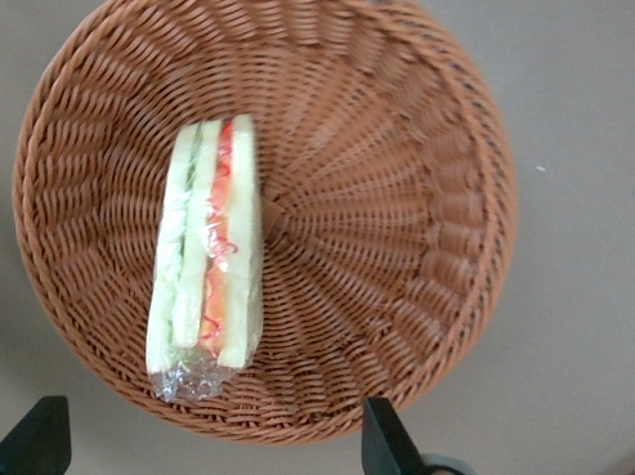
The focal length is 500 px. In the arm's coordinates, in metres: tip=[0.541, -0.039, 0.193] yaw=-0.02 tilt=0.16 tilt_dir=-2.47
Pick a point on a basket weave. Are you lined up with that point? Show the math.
Basket weave: at (387, 174)
Spot straight below the gripper: (254, 301)
Gap right in the image ≈ 0.073 m
Gap up in the image ≈ 0.053 m
Image right, in the arm's axes = (cos(yaw), sin(yaw)) = (cos(-0.02), sin(-0.02)) = (1.000, -0.020)
Image up, in the arm's axes = (-sin(yaw), cos(yaw)) = (0.020, 1.000)
Move = gap right × image right + gap up × image up = 0.073 × (1.000, -0.020) + 0.053 × (0.020, 1.000) = (0.074, 0.052) m
Target = tip + move = (0.541, -0.039) + (0.074, 0.052) = (0.615, 0.013) m
Distance to move = √(0.074² + 0.052²) = 0.090 m
Lined up (within 0.02 m)? 0.090 ≥ 0.02, so no
